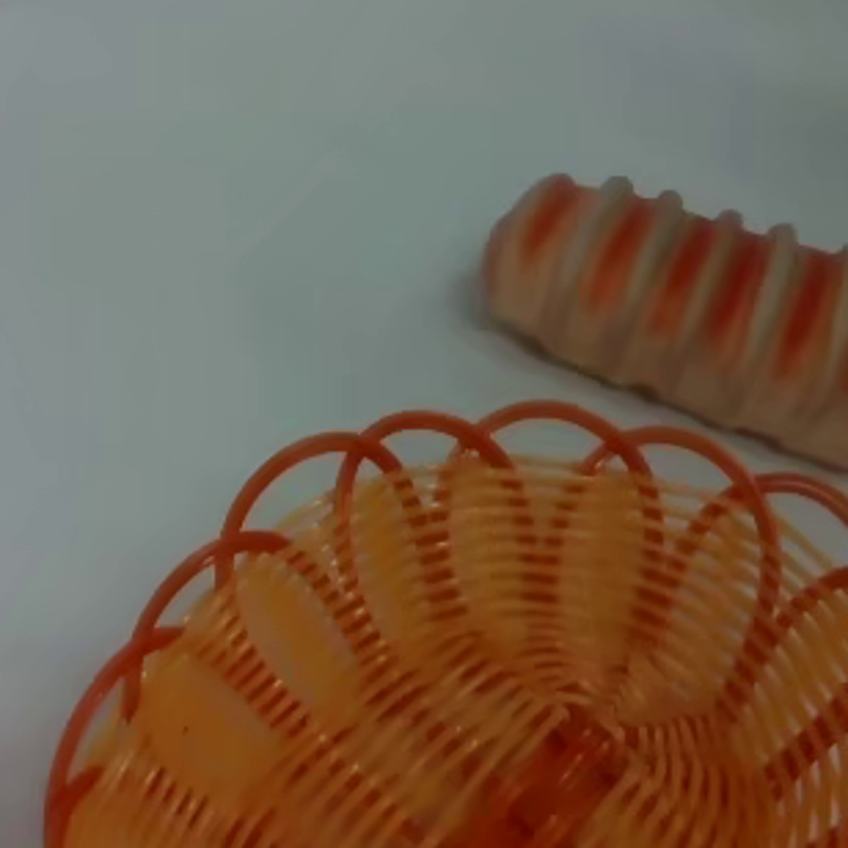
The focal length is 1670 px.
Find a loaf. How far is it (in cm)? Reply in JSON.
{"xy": [835, 356], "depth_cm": 39.3}
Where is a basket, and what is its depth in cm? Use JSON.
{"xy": [516, 764], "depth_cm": 30.9}
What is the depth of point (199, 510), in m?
0.37
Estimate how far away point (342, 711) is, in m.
0.31
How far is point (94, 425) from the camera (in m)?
0.39
